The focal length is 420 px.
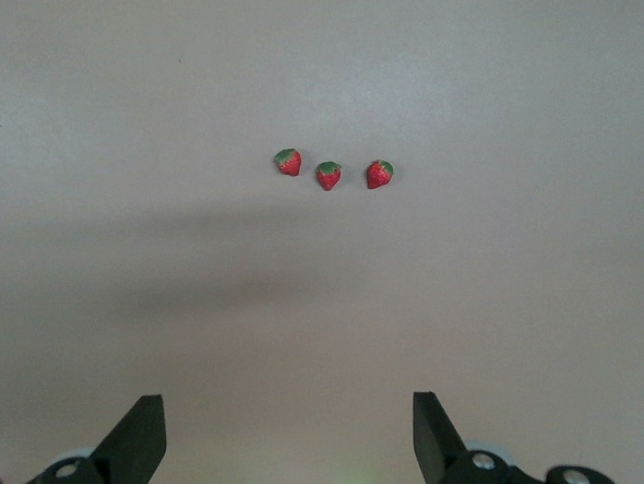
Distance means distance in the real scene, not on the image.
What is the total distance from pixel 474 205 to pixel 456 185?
38mm

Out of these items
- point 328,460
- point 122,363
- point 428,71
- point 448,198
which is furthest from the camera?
point 328,460

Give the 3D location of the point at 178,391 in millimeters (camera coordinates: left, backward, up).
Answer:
(217, -630, -226)

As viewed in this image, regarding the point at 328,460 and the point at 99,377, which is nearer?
the point at 99,377

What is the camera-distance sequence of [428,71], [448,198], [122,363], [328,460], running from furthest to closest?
[328,460]
[122,363]
[448,198]
[428,71]

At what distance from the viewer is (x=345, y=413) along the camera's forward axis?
642mm

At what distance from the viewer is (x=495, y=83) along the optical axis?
53.4 cm

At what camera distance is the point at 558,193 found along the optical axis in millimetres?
568

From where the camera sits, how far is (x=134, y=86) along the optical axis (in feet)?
1.73

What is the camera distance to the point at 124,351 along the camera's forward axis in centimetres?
61.3

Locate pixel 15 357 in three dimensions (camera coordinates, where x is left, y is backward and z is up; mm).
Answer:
(452, -611, -171)

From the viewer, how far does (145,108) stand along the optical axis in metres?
0.53

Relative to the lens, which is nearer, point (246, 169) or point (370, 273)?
point (246, 169)

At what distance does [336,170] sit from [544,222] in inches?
11.56

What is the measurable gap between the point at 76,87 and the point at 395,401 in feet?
2.02

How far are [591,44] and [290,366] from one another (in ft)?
1.91

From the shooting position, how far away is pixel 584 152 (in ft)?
1.82

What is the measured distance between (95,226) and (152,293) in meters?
0.12

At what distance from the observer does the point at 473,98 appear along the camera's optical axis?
1.764 feet

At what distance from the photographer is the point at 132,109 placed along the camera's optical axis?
53.5cm

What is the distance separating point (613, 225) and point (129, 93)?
0.67 metres

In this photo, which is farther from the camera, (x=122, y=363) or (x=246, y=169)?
(x=122, y=363)

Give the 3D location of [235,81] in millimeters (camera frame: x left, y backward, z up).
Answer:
(109, -529, 201)
